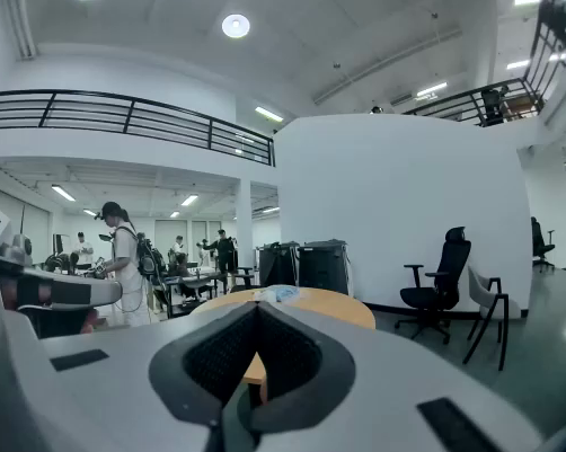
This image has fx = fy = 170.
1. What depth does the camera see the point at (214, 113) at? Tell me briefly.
It's 9.5 feet away.
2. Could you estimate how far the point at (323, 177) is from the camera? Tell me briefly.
9.2 feet.
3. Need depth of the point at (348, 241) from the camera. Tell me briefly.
8.3 feet or so.
